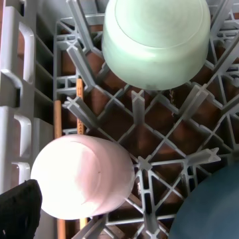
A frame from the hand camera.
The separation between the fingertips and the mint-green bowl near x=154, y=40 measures 13.9 centimeters.
